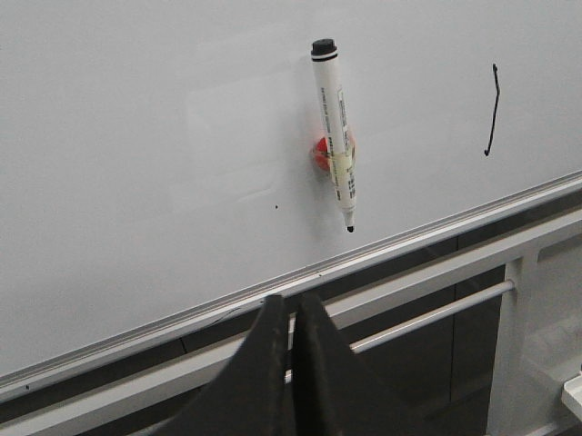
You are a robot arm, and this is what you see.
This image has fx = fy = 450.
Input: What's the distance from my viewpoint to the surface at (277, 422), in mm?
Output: ~63 millimetres
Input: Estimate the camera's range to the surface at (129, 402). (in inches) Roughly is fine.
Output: ~13 inches
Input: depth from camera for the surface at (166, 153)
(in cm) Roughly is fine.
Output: ~27 centimetres
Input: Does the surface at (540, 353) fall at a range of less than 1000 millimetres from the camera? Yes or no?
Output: Yes
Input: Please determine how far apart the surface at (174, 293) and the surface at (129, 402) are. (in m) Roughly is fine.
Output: ~0.09 metres
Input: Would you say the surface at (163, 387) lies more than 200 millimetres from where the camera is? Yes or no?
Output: Yes
